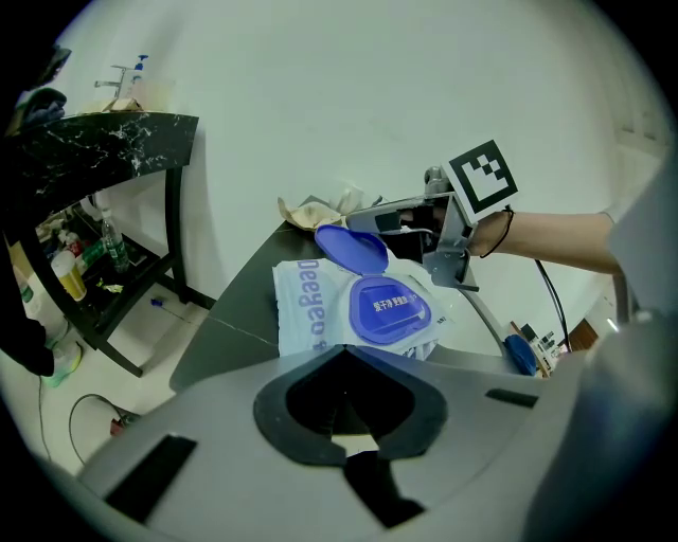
**Looking at this photo, what's the depth of pixel (x=216, y=180)? I need it in centimeters. Roughly is fine. Write numbers in words.**
Thirty-eight centimetres.

**How much distance lies between the wet wipes pack seen at (x=308, y=307) and pixel (x=361, y=198), point to point? I need it in centimeters. Roughly is fine. Write numbers in words.**
Thirty-eight centimetres.

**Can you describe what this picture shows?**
A wide-angle view from a gripper shows an open pack of wipes on a dark table, with a person's arm and another device bearing a black-and-white marker beside it, and a black shelf with a tap above it on the left.

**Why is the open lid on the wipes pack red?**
It's blue, not red.

**For pixel (x=218, y=197) and pixel (x=403, y=300), whose distance to the camera is larger?**
Pixel (x=218, y=197).

**Of pixel (x=234, y=157) and the wet wipes pack seen at (x=308, y=307), which is a longer way from the camera?**
Pixel (x=234, y=157).

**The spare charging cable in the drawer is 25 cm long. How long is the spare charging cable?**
25 cm

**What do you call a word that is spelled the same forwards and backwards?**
It is called a palindrome.

